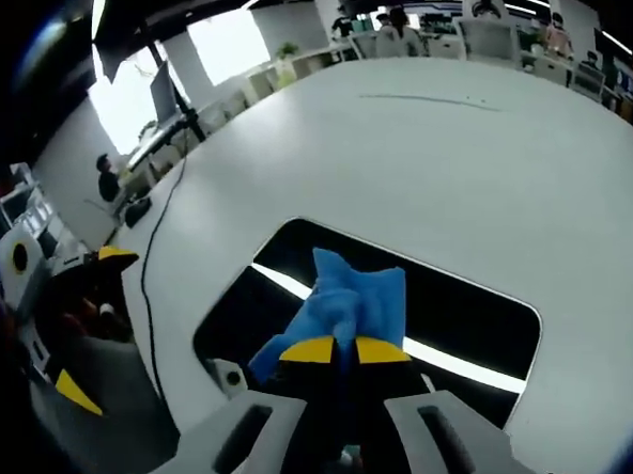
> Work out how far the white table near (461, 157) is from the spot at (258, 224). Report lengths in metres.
0.234
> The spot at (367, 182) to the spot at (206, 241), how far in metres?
0.196
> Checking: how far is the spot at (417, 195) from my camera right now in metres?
0.186
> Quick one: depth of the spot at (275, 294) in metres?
0.167
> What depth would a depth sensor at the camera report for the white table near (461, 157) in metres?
0.200
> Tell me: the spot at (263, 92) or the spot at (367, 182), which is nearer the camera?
spot at (367, 182)
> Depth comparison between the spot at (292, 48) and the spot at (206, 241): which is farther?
spot at (292, 48)
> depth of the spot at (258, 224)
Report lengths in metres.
0.234
